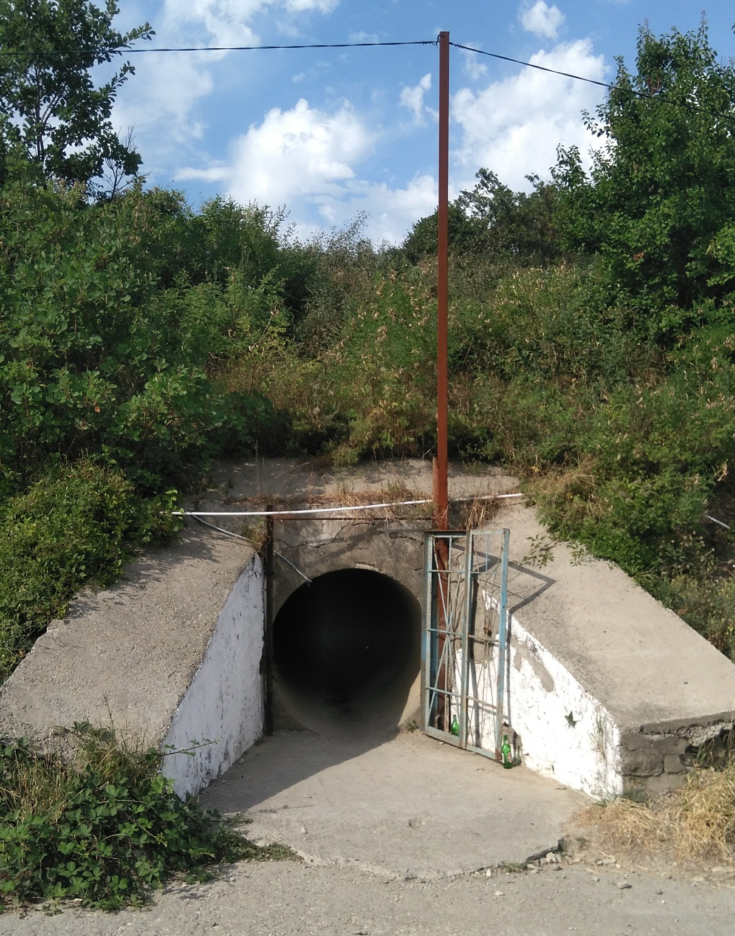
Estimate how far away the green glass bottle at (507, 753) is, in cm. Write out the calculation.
Opposite edges: (505, 734), (507, 769)
Real span: about 33.1 cm
Apparent span = sqrt((507 - 505)^2 + (769 - 734)^2) = 35 px
Focal length: about 840 px
Depth = focal length * real span / apparent span = 840 * 33.1 / 35 = 794.4 cm
